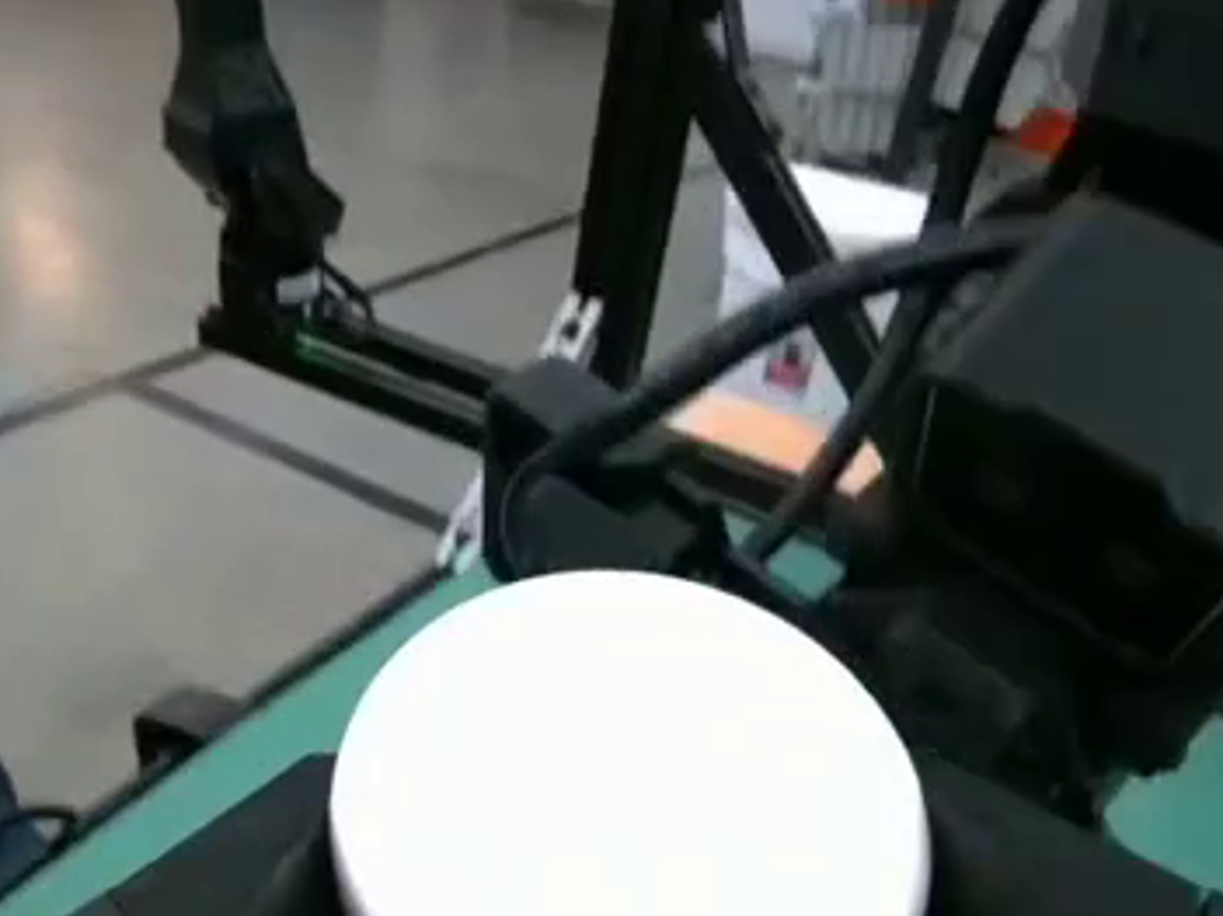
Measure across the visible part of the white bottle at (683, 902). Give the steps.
Physical size ~ 4.2 cm
Edges: (343, 891), (921, 910)
Size in the image = sqrt((921 - 343)**2 + (910 - 891)**2) = 578 px
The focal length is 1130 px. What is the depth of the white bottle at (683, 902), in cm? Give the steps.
Distance from the camera = focal length * physical size / size in the image = 1130 * 4.2 / 578 = 8.2 cm
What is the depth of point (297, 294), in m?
0.70
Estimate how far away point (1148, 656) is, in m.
0.15
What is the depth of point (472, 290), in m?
3.04
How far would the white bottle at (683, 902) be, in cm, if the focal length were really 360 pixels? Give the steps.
Distance from the camera = focal length * physical size / size in the image = 360 * 4.2 / 578 = 2.6 cm
